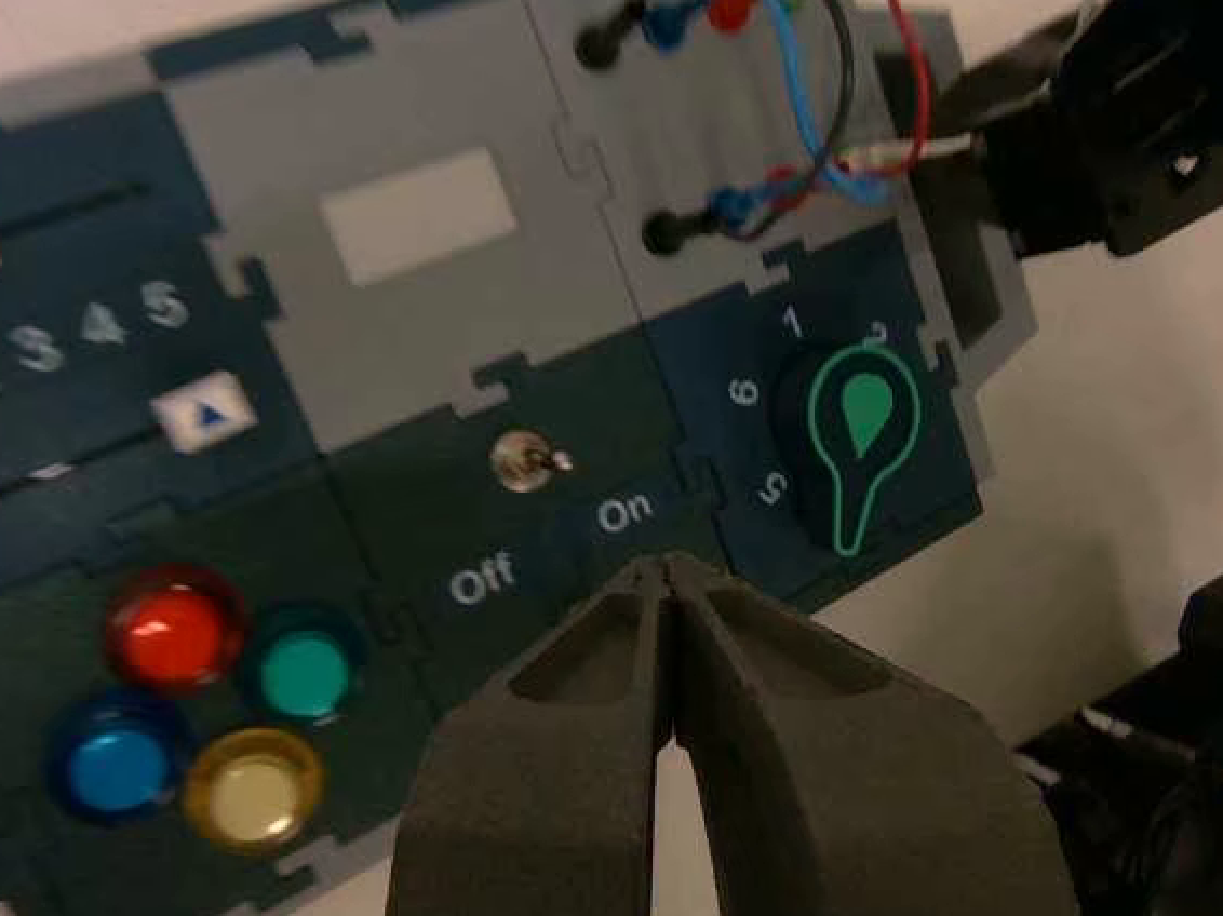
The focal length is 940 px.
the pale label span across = 2.6 cm
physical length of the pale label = 4.8 cm
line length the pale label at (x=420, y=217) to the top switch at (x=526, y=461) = 7.3 cm
